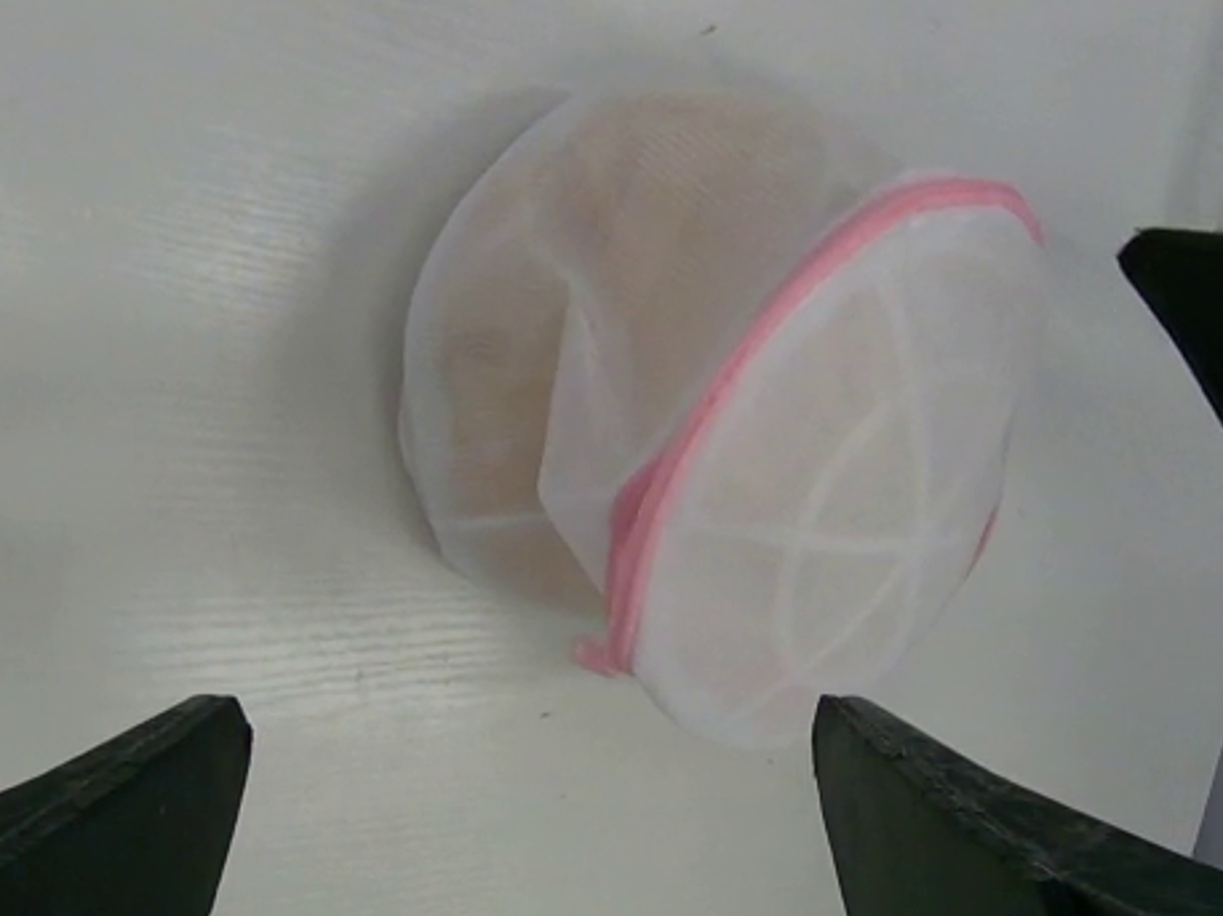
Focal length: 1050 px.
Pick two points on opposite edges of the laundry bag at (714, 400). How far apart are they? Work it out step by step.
True size ~ 17.5 cm
Opposite edges: (420, 276), (991, 517)
Apparent size = sqrt((991 - 420)**2 + (517 - 276)**2) = 620 px
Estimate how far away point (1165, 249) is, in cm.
27.5
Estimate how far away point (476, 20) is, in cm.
30.4
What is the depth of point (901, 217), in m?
0.219
